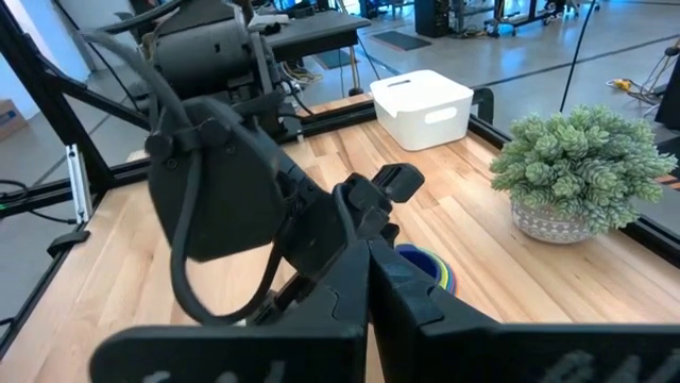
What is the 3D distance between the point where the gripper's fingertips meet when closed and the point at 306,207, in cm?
13.7

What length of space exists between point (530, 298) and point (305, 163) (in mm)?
438

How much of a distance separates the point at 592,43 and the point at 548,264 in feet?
14.521

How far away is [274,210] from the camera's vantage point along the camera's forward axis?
168 mm

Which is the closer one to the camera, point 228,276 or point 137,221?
point 228,276

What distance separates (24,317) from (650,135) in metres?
0.754

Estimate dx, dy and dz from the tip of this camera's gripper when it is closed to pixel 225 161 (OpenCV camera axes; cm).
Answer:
(-6.3, -3.4, 5.2)

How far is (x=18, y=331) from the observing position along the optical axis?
42.5 cm

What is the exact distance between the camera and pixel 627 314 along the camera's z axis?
31.4cm

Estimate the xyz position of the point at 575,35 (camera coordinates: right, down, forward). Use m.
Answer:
(2.772, -1.834, 3.941)

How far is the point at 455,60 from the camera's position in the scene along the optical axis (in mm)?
3928

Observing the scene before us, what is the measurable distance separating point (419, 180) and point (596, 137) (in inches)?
7.90

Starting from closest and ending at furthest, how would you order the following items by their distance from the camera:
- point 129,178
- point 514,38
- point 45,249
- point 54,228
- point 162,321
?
point 162,321 < point 45,249 < point 54,228 < point 129,178 < point 514,38

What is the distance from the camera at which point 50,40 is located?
158.57 inches

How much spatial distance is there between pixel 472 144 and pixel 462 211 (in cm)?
19.7

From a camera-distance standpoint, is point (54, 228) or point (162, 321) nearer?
point (162, 321)

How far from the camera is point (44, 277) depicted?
50.7cm

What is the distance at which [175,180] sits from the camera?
0.160 meters

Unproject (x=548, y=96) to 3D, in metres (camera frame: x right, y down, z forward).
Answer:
(1.741, -0.799, 2.792)

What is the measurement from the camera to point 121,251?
0.528 meters

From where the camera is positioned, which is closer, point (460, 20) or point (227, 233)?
point (227, 233)

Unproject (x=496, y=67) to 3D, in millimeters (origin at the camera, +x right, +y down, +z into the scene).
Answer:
(1645, -1296, 3505)

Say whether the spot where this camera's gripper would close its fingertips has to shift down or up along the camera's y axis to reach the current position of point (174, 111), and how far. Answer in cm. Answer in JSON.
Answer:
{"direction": "up", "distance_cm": 5.6}

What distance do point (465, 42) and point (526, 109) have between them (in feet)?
7.402

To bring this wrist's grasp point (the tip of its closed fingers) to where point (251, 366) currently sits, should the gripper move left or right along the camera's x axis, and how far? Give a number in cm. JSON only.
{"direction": "left", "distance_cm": 1.9}

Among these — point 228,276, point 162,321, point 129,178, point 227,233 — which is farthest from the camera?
point 129,178

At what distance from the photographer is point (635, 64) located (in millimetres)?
2990
